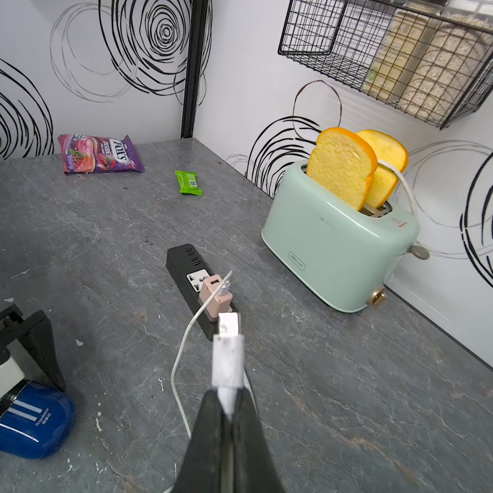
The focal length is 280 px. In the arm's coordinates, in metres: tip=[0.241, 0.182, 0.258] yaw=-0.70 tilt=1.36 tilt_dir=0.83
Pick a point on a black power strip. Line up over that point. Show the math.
Black power strip: at (188, 269)
Spot straight below the gripper: (227, 402)
Gap right in the picture ≈ -0.023 m
Gap up in the picture ≈ 0.274 m
Picture right, in the arm's axes = (cos(yaw), sin(yaw)) = (cos(-0.70), sin(-0.70)) = (0.765, -0.644)
Picture up, in the arm's axes = (-sin(yaw), cos(yaw)) = (0.644, 0.765)
Move = gap right · picture right + gap up · picture up = -0.023 · (0.765, -0.644) + 0.274 · (0.644, 0.765) = (0.159, 0.224) m
Goal = tip + move = (0.241, 0.182) + (0.159, 0.224) = (0.400, 0.406) m
Length of the move = √(0.159² + 0.224²) = 0.275 m
Already lined up (within 0.02 m)? 0.275 ≥ 0.02, so no
